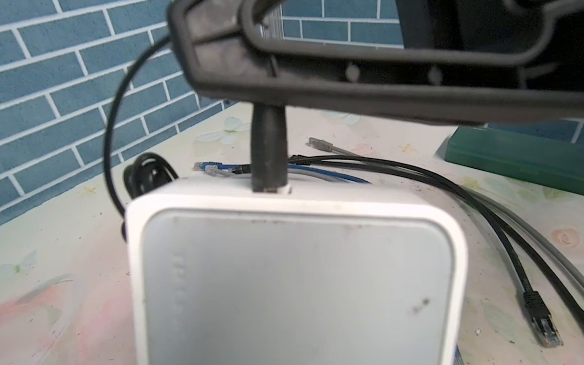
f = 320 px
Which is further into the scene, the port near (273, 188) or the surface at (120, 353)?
the surface at (120, 353)
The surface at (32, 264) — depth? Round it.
15 in
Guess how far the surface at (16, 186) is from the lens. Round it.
19 in
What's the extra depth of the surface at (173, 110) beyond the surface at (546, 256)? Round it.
13 in
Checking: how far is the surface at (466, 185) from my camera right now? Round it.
16 in
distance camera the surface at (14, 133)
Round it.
18 in
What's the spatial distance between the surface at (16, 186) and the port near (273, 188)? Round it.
23 in
